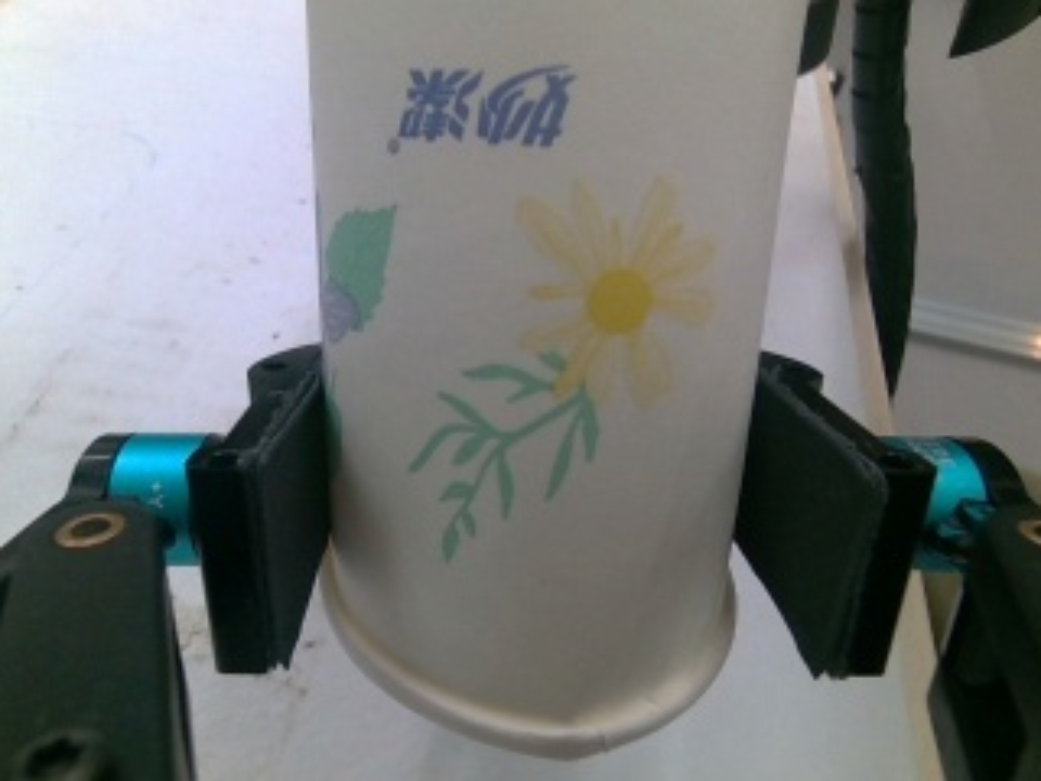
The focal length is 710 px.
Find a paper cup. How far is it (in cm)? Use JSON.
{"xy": [551, 135], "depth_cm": 6.8}
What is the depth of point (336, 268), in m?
0.083
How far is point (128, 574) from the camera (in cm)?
6.4
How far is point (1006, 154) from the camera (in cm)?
123.1
